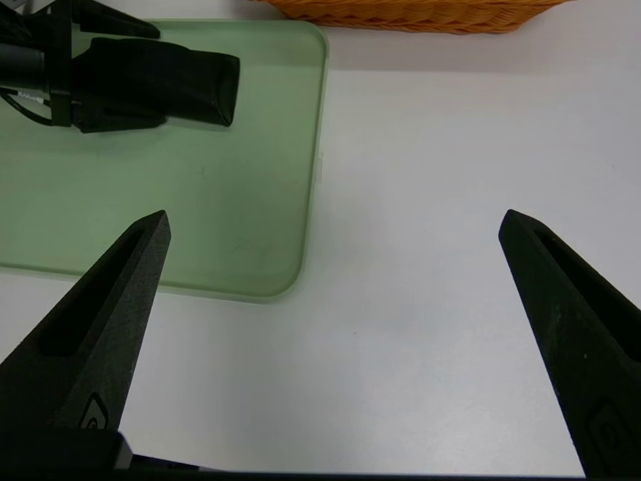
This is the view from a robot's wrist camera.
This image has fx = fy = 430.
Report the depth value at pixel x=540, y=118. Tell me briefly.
Roughly 394 millimeters.

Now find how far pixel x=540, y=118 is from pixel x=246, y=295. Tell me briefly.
It comes to 303 millimeters.

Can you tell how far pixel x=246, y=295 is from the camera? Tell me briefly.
379 millimeters or so.

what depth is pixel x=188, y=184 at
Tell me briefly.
Close to 404 millimeters.

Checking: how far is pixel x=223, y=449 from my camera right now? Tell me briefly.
About 356 millimeters.

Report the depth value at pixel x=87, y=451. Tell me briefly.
Roughly 54 millimeters from the viewpoint.

